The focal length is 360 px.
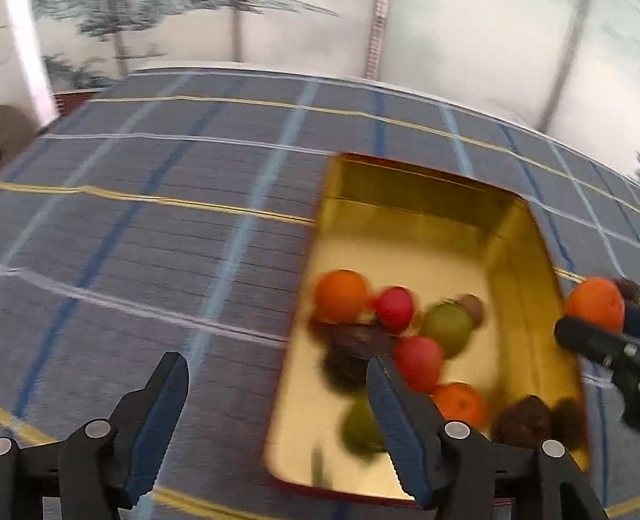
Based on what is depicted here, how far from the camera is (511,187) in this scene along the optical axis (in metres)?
0.36

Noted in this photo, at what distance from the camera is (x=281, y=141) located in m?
0.36

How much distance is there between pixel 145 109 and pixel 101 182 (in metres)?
0.17

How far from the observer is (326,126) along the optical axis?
1.301 feet

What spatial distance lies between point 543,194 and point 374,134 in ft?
0.74

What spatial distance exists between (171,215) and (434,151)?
29.8 cm

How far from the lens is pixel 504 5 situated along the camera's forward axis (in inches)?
22.99

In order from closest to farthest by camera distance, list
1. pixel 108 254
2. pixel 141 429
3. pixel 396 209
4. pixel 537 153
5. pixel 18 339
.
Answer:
pixel 141 429 < pixel 18 339 < pixel 108 254 < pixel 396 209 < pixel 537 153

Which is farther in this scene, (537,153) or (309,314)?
(537,153)

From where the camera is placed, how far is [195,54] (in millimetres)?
1017

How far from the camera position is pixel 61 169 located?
0.30 m

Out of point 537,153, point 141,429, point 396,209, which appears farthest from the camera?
point 537,153

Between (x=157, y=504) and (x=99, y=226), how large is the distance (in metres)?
0.22

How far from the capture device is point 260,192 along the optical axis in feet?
0.99

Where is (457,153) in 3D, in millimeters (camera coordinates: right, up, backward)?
(170, 129, -396)

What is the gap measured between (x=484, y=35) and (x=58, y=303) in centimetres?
94.2

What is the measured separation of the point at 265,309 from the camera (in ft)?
0.74

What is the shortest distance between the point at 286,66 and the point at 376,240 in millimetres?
872

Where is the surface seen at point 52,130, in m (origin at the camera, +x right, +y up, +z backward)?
(-0.364, 0.185, -0.363)

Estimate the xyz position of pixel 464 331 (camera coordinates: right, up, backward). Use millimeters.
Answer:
(88, -42, -198)

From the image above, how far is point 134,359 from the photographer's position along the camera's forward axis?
0.19 m

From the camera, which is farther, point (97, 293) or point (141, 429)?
point (97, 293)

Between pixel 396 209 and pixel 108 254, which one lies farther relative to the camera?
pixel 396 209
